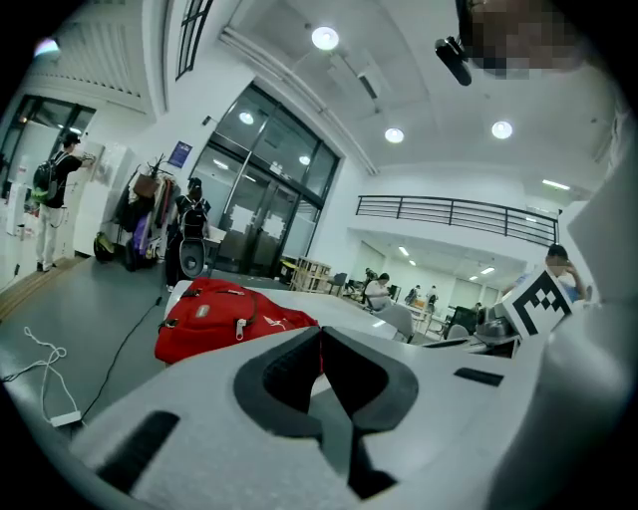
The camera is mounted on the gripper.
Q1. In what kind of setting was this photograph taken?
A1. It was taken in a large indoor room with a high ceiling and a railed upper level.

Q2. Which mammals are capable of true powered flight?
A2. Bats

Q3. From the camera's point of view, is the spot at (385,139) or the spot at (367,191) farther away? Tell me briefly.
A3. That's the spot at (367,191).

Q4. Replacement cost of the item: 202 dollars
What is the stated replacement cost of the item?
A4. 202 dollars

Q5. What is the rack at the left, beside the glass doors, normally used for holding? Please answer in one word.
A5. Clothes

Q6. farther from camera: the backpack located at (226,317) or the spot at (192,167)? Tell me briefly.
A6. The spot at (192,167) is the more distant one.

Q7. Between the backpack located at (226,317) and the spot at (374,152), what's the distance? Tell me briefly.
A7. Somewhere around 578 cm.

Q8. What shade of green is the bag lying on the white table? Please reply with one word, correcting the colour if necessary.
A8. Red

